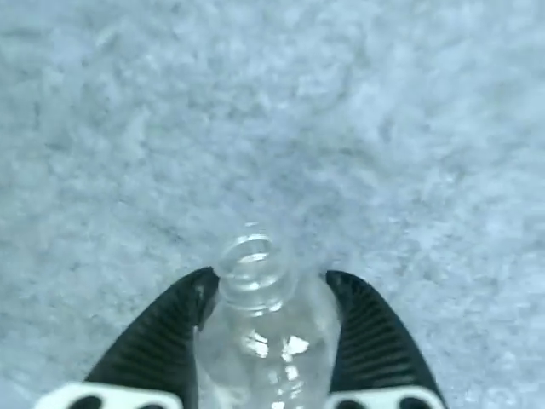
Of the pair the spot at [295, 37] and the spot at [461, 289], the one farther out is the spot at [461, 289].
The camera is separated from the spot at [149, 191] by 11.4 cm.
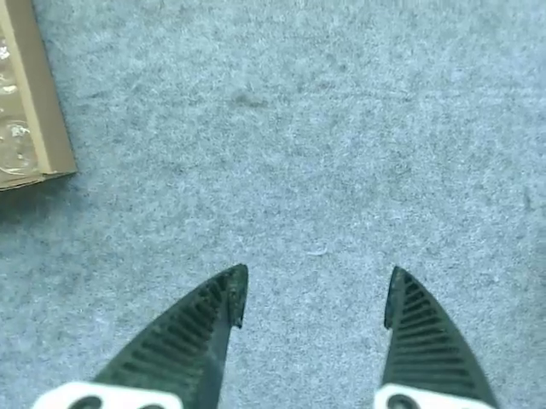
Of the pair the spot at [92, 17] and the spot at [402, 260], the one farther out is the spot at [402, 260].
The camera is separated from the spot at [260, 41] by 24.7 cm.
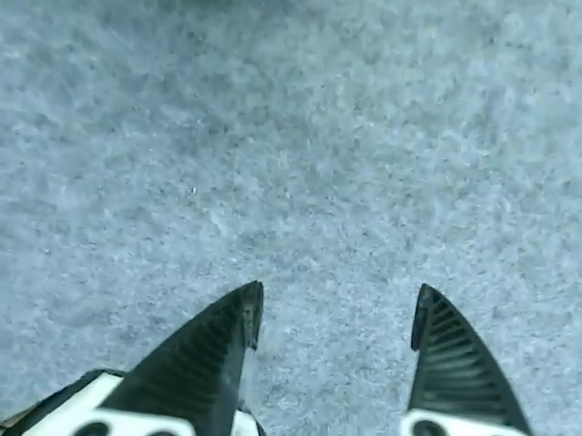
Of the pair the spot at [497, 35] and the spot at [279, 398], the one farther out is the spot at [279, 398].
The camera is separated from the spot at [285, 36] by 13.5 cm.
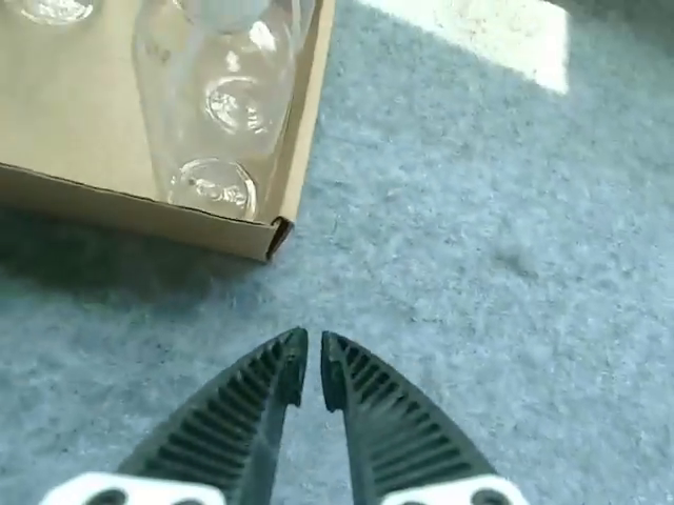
Of the pair the spot at [425, 135] and the spot at [82, 328], the one farther out is the spot at [425, 135].
The camera is separated from the spot at [462, 372] by 20.0 cm.
